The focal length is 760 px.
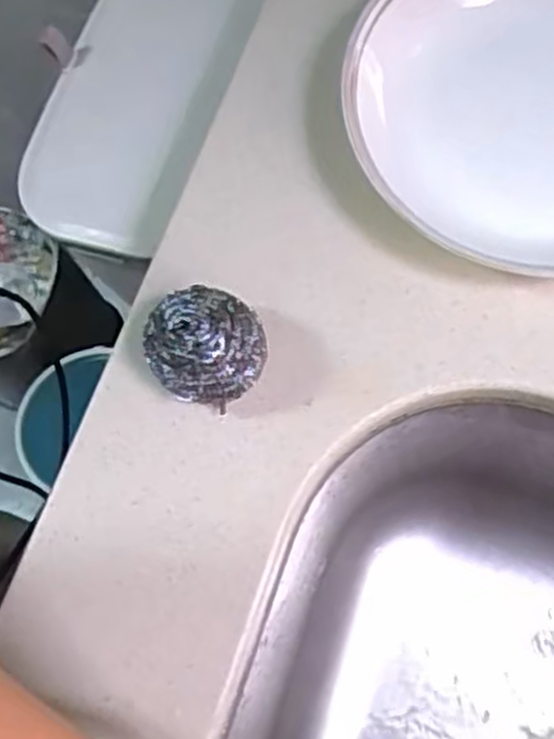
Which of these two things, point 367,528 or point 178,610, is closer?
point 178,610

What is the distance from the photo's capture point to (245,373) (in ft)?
1.16

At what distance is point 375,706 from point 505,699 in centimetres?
9.5

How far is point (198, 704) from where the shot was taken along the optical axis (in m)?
0.34

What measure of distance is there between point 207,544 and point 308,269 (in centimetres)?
14.8

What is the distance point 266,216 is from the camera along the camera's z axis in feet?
1.34

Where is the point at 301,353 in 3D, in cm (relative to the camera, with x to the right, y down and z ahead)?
(1.3, -0.8, 38.3)

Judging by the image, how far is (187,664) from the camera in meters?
0.34

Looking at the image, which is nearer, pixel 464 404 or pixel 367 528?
pixel 464 404

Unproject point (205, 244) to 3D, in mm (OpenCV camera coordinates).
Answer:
(-37, -66, 405)

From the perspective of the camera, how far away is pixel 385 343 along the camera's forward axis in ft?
1.24

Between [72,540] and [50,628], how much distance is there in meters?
0.04

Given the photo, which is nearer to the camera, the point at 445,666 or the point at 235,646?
the point at 235,646

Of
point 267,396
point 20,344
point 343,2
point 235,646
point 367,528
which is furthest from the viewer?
point 20,344

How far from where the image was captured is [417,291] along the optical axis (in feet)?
1.27

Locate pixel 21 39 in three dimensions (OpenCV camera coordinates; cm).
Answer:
(-26.8, -34.9, 83.0)

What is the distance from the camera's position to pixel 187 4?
1.731 feet

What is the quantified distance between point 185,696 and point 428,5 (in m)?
0.37

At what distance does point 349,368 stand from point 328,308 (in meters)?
0.03

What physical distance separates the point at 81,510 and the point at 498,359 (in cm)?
21.5

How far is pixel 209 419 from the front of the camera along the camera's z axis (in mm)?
374

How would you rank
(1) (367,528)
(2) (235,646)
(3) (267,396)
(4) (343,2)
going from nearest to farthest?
(2) (235,646)
(3) (267,396)
(4) (343,2)
(1) (367,528)

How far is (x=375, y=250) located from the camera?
399mm
